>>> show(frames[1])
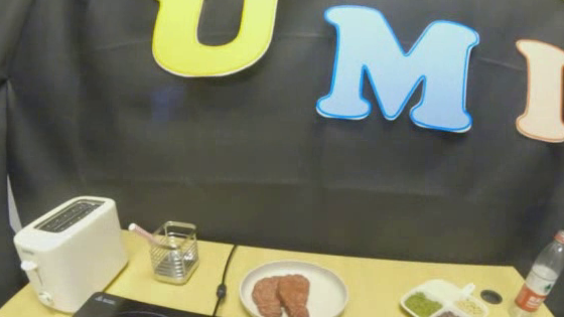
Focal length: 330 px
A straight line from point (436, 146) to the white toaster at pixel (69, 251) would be 83 centimetres long.
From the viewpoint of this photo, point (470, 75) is 67 centimetres away.
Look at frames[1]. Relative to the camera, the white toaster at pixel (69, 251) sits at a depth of 47 centimetres.
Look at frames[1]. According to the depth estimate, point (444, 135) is 71 centimetres from the camera.
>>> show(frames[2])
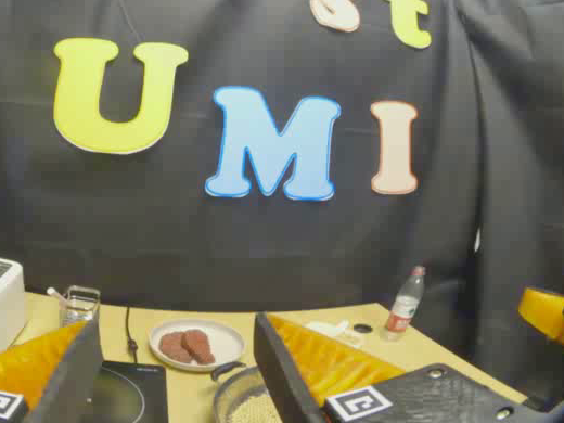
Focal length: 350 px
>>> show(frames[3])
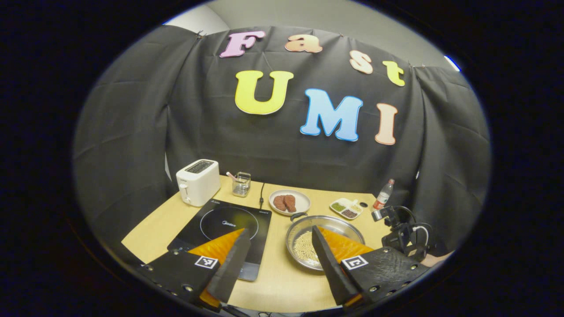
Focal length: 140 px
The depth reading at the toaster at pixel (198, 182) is 52 centimetres.
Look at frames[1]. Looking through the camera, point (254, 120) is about 77 centimetres away.
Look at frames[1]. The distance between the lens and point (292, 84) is 74 centimetres.
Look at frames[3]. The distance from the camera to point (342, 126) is 79 centimetres.
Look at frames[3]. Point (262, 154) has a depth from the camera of 88 centimetres.
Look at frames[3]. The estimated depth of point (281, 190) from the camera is 78 centimetres.
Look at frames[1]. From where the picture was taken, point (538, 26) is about 61 centimetres away.
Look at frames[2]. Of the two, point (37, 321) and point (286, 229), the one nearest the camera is point (37, 321).
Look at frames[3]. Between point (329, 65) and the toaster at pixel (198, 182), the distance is 105 centimetres.
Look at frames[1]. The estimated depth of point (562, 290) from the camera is 71 centimetres.
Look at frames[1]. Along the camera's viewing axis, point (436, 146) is 72 centimetres out.
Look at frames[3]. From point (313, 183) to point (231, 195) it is 53 centimetres.
